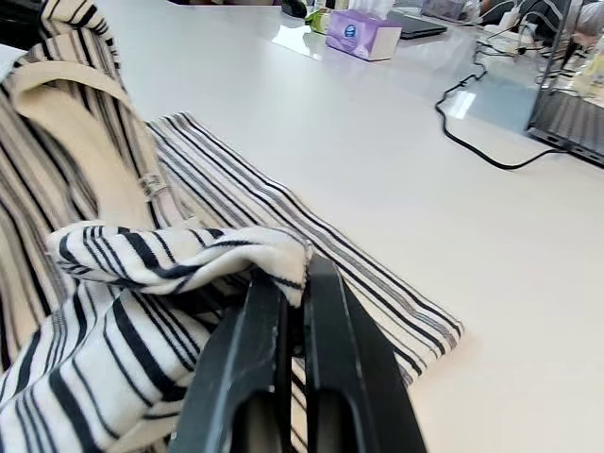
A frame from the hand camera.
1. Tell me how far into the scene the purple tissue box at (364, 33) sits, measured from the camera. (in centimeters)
I'd say 58 cm.
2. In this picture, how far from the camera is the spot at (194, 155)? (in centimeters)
Roughly 28 cm from the viewpoint.
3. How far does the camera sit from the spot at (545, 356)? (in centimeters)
Estimated at 19 cm.
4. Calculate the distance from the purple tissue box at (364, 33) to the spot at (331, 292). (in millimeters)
Straight line: 689 mm.
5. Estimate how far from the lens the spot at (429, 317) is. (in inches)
Somewhere near 8 in.
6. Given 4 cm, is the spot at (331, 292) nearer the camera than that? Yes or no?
No
